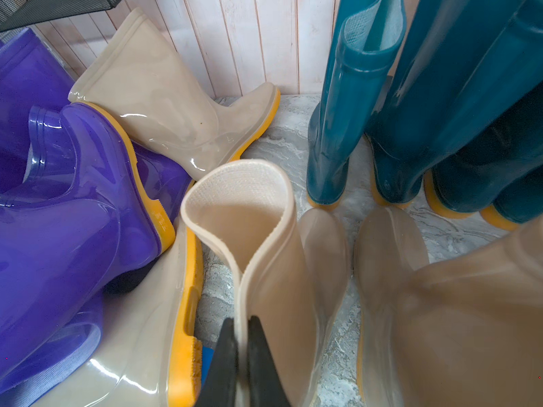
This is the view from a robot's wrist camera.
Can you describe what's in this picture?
Shiny rubber boots in purple, beige and teal, some standing and some lying down, crowd a grey marbled floor beside a pale panelled wall, with a dark gripper pinching the rim of a beige one.

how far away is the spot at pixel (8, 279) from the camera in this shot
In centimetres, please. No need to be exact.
17 cm

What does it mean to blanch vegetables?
Boil briefly, then chill in ice water.

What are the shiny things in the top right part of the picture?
They are teal rubber boots standing upright.

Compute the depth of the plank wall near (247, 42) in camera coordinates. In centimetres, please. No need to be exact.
49 cm

